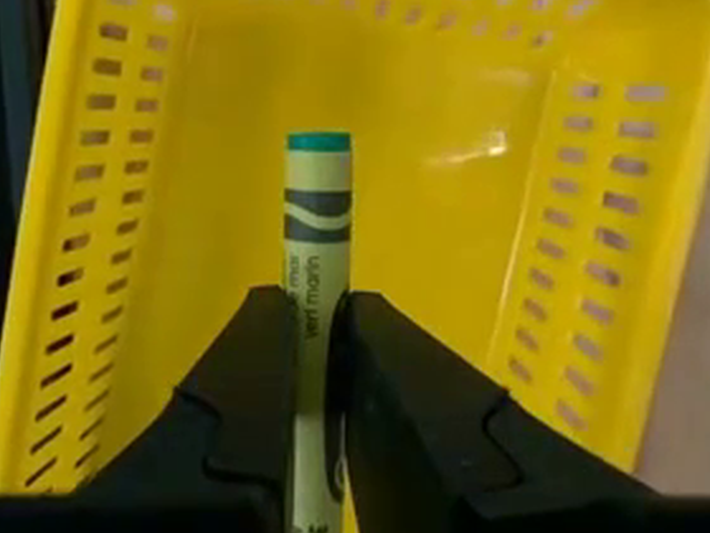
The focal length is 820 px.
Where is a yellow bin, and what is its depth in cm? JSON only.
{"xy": [112, 52], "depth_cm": 16.1}
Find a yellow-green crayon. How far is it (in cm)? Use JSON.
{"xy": [318, 217], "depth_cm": 9.9}
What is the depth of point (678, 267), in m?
0.14
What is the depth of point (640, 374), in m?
0.14
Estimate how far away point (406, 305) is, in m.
0.20
